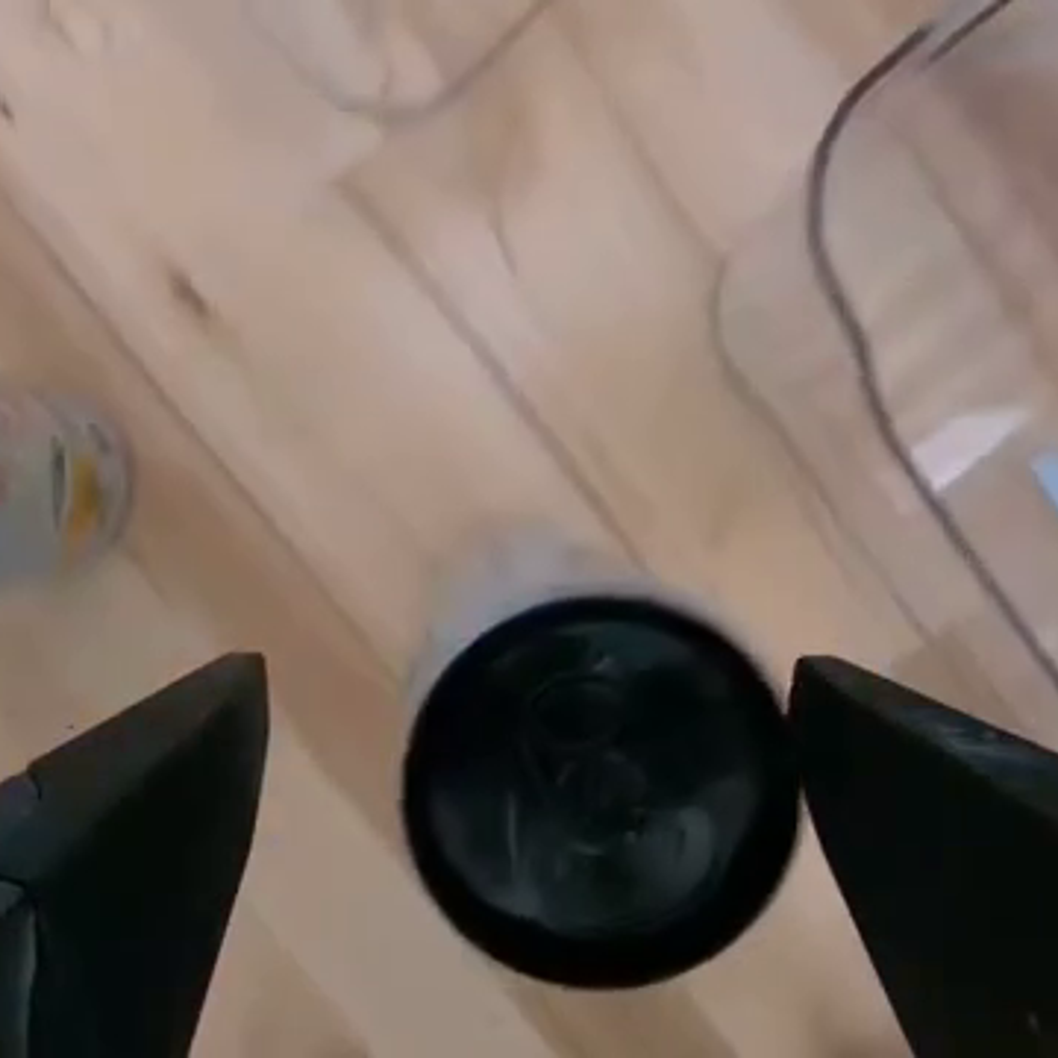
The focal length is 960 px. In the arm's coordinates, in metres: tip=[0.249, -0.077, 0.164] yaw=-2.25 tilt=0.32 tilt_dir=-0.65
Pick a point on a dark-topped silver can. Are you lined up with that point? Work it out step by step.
Dark-topped silver can: at (598, 780)
Where the gripper would land: (537, 697)
Gap right in the image ≈ 0.003 m
Gap up in the image ≈ -0.004 m
Image right, in the arm's axes = (cos(yaw), sin(yaw)) = (cos(-2.25), sin(-2.25)) = (-0.628, -0.778)
Image up, in the arm's axes = (-sin(yaw), cos(yaw)) = (0.778, -0.628)
Move = gap right × image right + gap up × image up = 0.003 × (-0.628, -0.778) + (-0.004) × (0.778, -0.628) = (-0.005, 0.000) m
Goal = tip + move = (0.249, -0.077) + (-0.005, 0.000) = (0.244, -0.077) m
Distance to move = √((-0.005)² + 0.000²) = 0.005 m
Lined up (within 0.02 m)? 0.005 < 0.02, so yes
